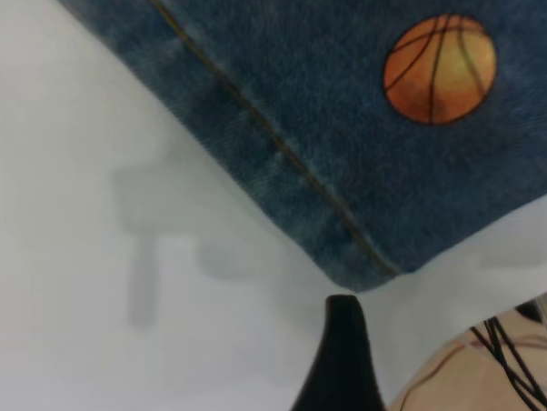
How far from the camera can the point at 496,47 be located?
0.15m

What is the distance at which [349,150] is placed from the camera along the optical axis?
166 mm

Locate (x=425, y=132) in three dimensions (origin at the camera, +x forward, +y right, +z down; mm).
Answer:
(162, 44, -21)

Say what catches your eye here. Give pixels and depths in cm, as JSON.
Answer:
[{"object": "leg", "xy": [366, 129], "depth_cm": 16.3}]

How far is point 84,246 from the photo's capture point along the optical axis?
190mm

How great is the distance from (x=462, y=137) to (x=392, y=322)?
0.07 meters

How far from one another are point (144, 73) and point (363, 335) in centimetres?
9.9

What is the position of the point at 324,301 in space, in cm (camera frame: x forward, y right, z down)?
(19.1, 1.8, 3.3)

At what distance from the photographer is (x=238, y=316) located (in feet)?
0.65

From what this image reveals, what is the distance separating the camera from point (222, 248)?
0.19m

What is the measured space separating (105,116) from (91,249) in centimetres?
4.8

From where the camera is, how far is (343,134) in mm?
164

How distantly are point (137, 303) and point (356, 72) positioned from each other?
0.364 feet

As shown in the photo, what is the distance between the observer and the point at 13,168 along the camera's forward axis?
0.18m

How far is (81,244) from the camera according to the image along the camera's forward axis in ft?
0.62
